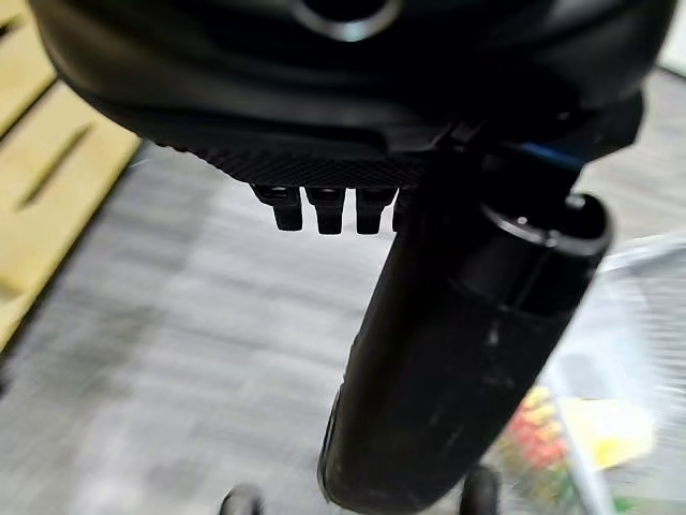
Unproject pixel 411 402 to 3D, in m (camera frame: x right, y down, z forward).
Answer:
(0.010, 0.025, 0.062)

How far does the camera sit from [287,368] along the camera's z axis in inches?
24.62

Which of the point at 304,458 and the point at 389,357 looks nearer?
the point at 389,357

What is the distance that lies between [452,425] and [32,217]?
69.2 centimetres

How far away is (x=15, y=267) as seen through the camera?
488 millimetres

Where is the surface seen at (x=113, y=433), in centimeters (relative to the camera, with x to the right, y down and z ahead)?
(-40.3, 26.7, 52.6)

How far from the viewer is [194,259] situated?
691 millimetres

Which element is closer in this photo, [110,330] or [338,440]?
[338,440]

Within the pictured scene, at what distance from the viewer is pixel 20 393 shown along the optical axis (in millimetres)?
523

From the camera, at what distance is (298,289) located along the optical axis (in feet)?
2.322

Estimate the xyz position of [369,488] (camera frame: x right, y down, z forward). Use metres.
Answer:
(0.002, 0.055, 0.081)

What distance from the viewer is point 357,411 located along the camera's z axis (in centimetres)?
7.1

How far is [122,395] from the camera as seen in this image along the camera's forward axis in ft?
1.813

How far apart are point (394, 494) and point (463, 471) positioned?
0.019 meters

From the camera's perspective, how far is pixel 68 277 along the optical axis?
0.620m

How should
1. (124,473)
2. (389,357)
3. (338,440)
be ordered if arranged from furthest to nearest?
1. (124,473)
2. (338,440)
3. (389,357)

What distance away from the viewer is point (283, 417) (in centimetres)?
58.4

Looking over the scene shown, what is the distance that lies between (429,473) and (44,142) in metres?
0.687

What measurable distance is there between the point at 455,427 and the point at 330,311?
64.3 centimetres

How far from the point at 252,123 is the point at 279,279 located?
0.678m

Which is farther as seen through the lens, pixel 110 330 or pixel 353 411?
pixel 110 330

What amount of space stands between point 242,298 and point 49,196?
0.350m

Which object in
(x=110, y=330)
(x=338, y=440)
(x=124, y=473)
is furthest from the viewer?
(x=110, y=330)
